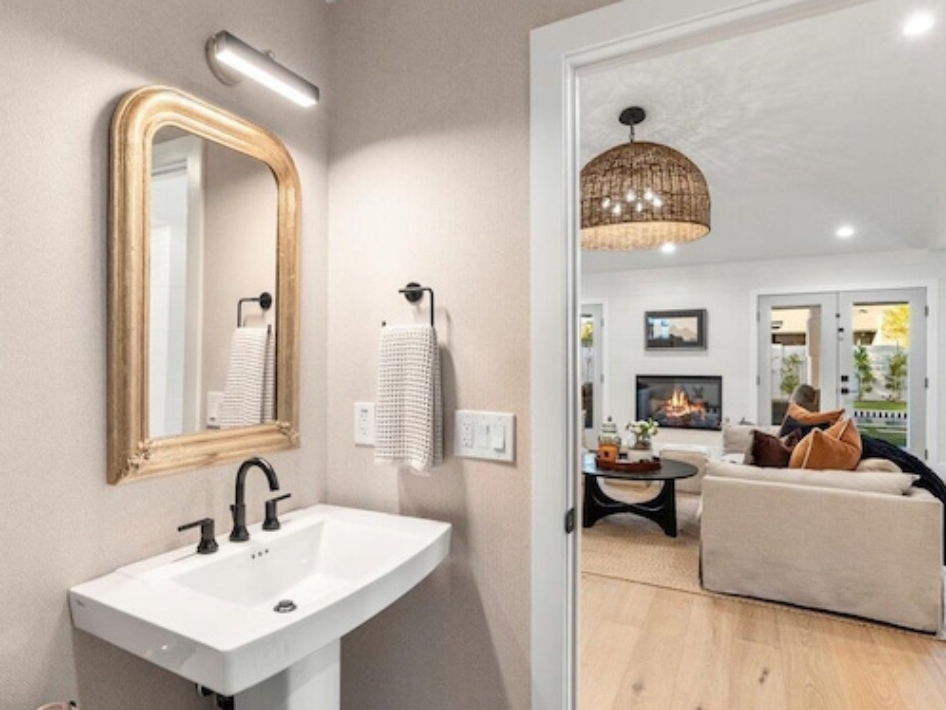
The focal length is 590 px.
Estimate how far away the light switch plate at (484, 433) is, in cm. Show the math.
Endpoints: (454, 436), (515, 436)
Physical size ≈ 16.5 cm
Size in the image = 515 − 454 = 61 px
Depth = focal length × physical size / size in the image = 590 × 16.5 / 61 = 159.6 cm
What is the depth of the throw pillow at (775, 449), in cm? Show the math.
Endpoints: (749, 447), (791, 453)
Physical size ≈ 27.3 cm
Size in the image = √((791 − 749)² + (453 − 447)²) = 42 px
Depth = focal length × physical size / size in the image = 590 × 27.3 / 42 = 383.5 cm
